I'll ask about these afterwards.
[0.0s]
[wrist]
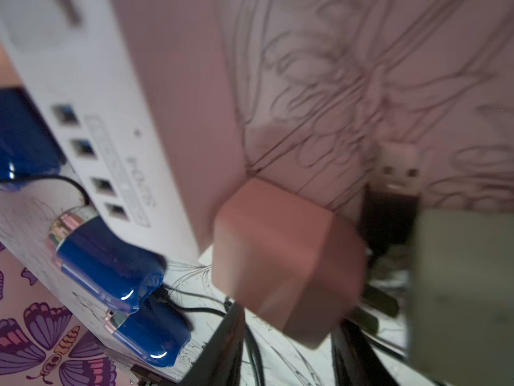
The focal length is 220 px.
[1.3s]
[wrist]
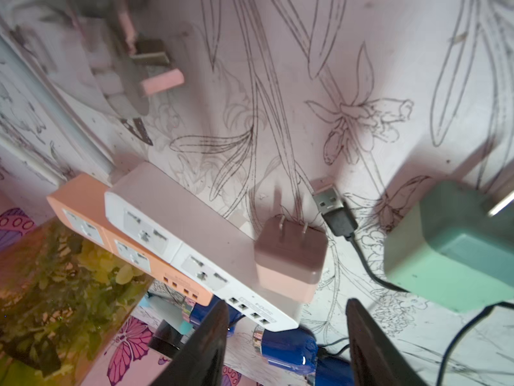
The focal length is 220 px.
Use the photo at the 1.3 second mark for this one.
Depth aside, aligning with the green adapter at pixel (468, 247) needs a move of 6 centimetres to the right and 4 centimetres up.
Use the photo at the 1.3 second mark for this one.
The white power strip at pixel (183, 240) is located 9 centimetres from the end effector's fingertips.
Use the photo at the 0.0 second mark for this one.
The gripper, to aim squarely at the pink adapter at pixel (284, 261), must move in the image up.
